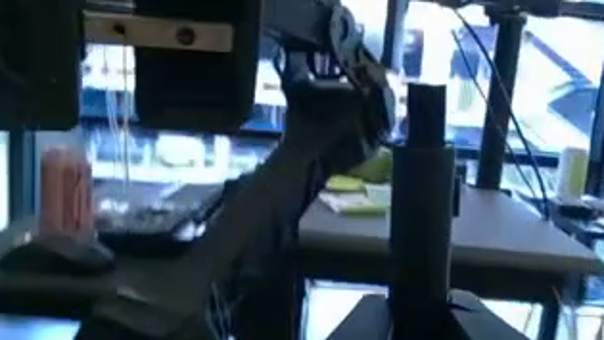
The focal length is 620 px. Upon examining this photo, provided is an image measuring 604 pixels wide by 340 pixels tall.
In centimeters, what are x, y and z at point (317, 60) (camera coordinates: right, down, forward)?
(1.3, -8.5, 50.1)

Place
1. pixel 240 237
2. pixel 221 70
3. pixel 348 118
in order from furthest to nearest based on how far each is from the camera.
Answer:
pixel 348 118, pixel 240 237, pixel 221 70

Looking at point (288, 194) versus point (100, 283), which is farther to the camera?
point (100, 283)

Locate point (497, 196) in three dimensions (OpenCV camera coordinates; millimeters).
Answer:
(341, 47, 1066)

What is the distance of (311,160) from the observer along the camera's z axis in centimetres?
50.8

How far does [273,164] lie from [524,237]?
0.401 meters

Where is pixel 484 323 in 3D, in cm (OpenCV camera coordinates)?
(2.7, 2.3, 8.9)

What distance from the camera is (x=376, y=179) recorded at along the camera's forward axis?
1.028 meters

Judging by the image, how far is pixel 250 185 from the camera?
1.576ft

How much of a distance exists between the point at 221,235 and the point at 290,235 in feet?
0.206

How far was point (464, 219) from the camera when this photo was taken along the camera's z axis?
0.817 metres

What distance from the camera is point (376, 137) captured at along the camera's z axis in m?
0.555

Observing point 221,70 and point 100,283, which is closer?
point 221,70

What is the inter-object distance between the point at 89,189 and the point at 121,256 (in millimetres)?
124

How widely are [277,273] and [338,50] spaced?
30.4 centimetres

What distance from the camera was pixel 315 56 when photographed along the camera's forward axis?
0.498m

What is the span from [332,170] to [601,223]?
169.0 cm

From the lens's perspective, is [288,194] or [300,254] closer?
[288,194]

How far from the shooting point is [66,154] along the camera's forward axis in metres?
0.826

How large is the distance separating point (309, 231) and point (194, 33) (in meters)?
0.505

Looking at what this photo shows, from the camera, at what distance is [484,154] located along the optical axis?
1142 mm

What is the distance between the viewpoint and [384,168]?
1.029 m

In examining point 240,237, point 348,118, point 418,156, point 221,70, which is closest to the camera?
point 418,156
